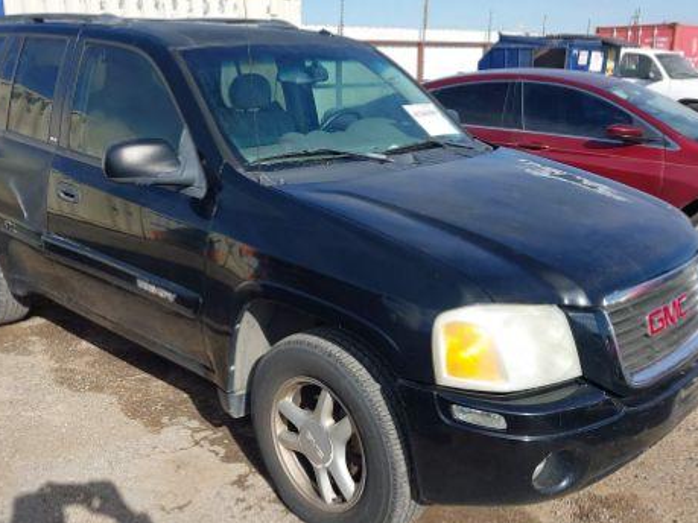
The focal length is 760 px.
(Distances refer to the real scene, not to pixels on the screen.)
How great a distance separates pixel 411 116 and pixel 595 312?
1.73 meters

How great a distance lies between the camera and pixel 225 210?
2933mm

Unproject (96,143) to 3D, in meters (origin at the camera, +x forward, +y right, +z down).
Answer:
(3.59, -1.21, -0.56)

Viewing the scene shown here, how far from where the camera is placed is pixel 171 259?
3.16m

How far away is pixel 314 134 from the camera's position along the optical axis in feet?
11.0

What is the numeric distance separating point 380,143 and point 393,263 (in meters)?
1.20

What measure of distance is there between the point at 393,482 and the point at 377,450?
0.12 metres

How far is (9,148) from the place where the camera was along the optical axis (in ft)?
13.5

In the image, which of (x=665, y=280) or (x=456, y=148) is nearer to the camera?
(x=665, y=280)

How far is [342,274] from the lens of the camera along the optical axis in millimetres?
2538

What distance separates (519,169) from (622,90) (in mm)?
3398

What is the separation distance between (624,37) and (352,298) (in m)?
29.2

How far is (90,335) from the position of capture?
16.1 ft

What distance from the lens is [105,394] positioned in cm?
407

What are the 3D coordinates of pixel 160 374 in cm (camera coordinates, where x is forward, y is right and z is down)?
(431, -109, 65)

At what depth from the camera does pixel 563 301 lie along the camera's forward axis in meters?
2.42

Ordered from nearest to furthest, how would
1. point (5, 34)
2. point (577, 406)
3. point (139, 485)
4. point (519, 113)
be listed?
point (577, 406) < point (139, 485) < point (5, 34) < point (519, 113)

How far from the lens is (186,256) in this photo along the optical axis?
3.08m

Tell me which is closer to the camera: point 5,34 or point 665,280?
point 665,280

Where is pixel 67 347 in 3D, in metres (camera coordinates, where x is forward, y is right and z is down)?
(4.72, -1.79, 0.54)

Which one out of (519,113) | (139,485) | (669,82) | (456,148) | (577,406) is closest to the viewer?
(577,406)

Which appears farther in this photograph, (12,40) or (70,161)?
(12,40)

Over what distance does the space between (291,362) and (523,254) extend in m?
0.90
